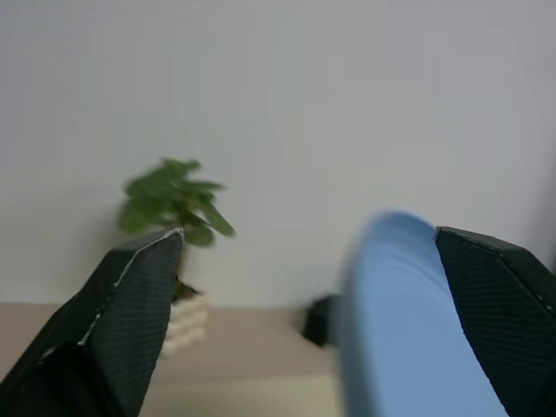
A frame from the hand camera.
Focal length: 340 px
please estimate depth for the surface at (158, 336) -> About 8.1 cm
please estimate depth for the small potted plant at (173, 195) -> About 47.1 cm
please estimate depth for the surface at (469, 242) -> About 8.4 cm
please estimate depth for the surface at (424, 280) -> About 21.0 cm
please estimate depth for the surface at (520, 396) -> About 6.6 cm
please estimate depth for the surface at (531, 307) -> About 6.4 cm
